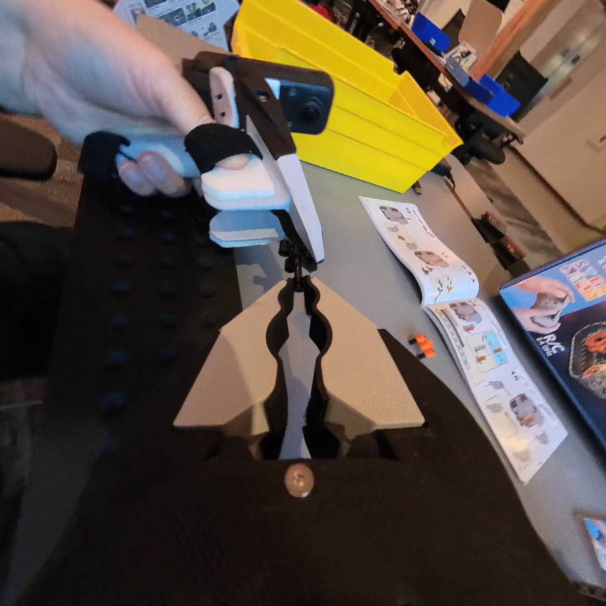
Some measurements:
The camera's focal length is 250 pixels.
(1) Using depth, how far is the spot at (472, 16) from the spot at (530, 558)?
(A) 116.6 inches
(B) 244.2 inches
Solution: A
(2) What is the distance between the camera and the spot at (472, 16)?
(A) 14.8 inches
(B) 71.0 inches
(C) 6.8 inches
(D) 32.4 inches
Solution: B
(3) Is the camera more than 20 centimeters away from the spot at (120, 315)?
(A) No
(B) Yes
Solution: A
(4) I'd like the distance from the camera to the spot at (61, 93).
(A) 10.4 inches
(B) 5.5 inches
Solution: B
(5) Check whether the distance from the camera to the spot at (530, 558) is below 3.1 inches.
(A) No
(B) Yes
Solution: B
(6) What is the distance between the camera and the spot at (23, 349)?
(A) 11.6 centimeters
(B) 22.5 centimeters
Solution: B
